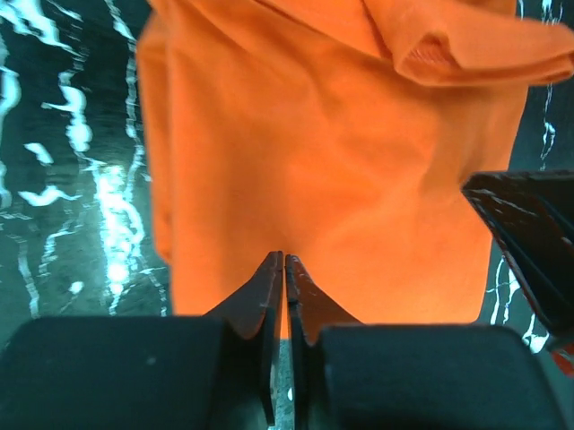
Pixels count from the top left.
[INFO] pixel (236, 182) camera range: 14.5 centimetres.
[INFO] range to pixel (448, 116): 16.3 centimetres.
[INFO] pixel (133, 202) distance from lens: 17.4 centimetres.
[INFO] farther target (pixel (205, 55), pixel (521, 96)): Pixel (521, 96).
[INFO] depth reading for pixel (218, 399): 3.6 centimetres.
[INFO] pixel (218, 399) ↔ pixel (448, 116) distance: 16.5 centimetres.
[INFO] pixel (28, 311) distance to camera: 17.5 centimetres.
